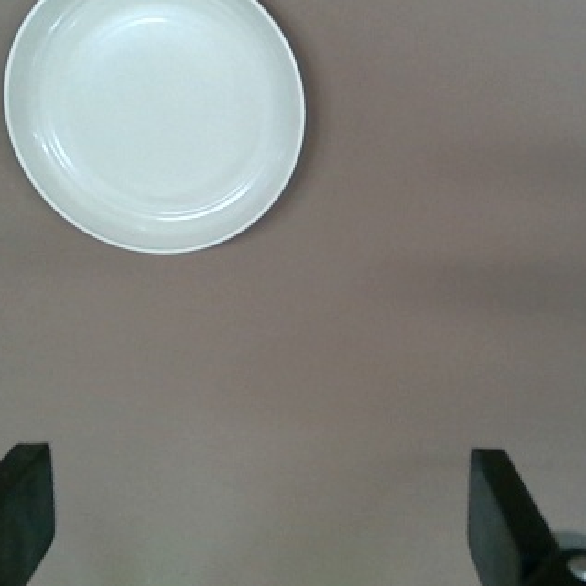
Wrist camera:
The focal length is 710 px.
Prompt: fingers to the plate at [156, 97] how far
I need it in mm.
Response: 360

